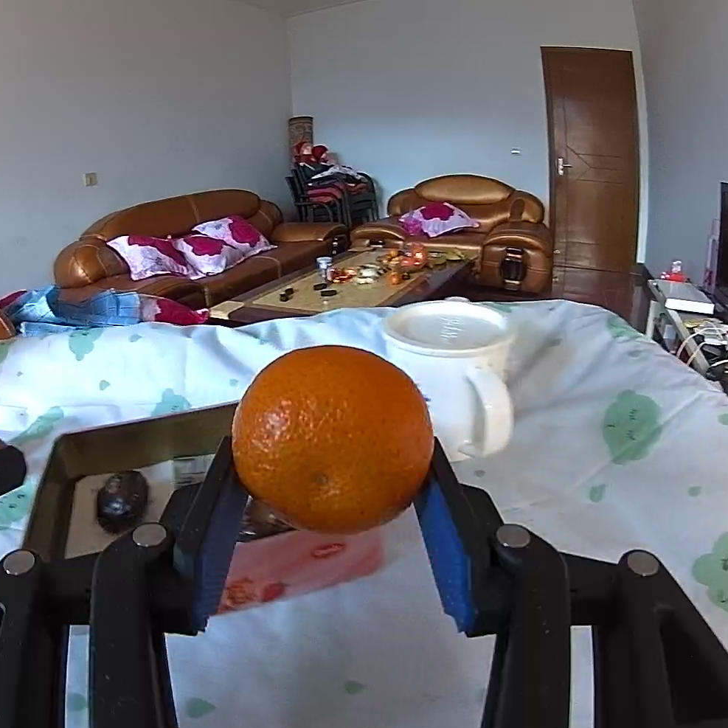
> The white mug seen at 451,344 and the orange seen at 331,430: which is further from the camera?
The white mug is further.
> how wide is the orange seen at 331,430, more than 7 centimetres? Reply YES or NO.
NO
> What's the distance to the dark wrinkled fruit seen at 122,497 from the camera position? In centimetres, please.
Roughly 25.7 centimetres.
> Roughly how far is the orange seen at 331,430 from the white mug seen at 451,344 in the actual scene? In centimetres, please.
The distance is about 21.9 centimetres.
